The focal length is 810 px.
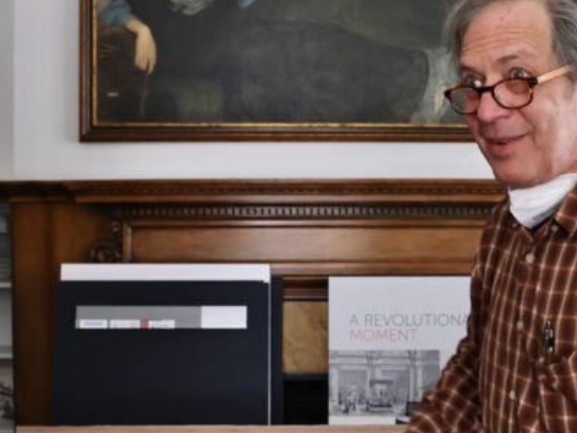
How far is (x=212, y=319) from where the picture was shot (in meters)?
2.94

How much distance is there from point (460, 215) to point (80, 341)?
154 centimetres

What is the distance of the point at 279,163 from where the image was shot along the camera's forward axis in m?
3.26

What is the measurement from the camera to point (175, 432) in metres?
1.42

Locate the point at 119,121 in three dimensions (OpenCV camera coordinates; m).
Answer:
(-0.67, -0.38, 3.28)

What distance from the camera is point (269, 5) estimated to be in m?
3.31

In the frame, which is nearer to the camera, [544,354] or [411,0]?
[544,354]

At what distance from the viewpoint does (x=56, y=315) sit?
302 cm

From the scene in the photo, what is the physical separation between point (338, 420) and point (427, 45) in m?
1.55

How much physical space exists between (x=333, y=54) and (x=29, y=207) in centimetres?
136

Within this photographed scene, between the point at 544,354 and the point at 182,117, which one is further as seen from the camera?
the point at 182,117

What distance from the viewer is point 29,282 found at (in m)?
3.31

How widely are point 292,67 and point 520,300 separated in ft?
7.73

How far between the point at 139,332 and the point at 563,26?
2.20m

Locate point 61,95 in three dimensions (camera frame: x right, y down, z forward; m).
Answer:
(-0.91, -0.48, 3.30)

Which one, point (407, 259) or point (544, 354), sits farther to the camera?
point (407, 259)

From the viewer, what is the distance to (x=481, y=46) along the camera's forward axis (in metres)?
1.08

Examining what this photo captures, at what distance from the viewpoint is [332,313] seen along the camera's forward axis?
3.13 metres

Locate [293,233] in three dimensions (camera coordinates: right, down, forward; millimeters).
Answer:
(22, 66, 3227)

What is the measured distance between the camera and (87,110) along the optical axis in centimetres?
325

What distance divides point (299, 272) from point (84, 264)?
819 millimetres
